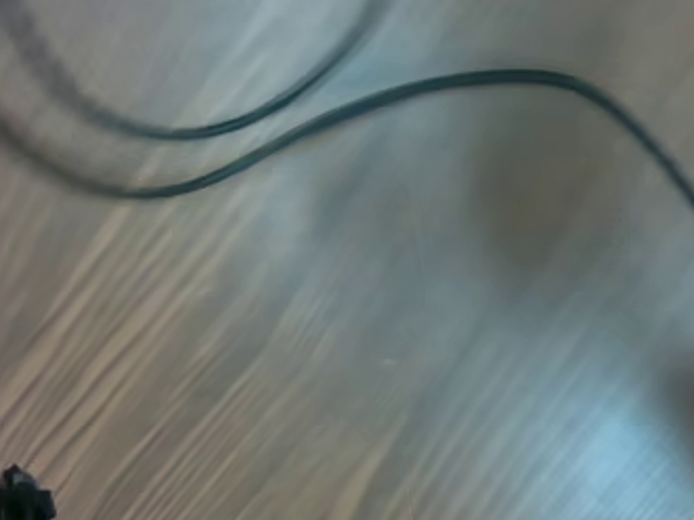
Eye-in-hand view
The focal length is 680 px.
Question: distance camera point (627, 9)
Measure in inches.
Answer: 10.8 inches.

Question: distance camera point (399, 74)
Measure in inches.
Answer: 11.4 inches.

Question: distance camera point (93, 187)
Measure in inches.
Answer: 12.4 inches.

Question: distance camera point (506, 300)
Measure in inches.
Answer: 12.0 inches.

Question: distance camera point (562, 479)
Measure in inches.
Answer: 12.7 inches.

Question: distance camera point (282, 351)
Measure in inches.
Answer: 12.7 inches.

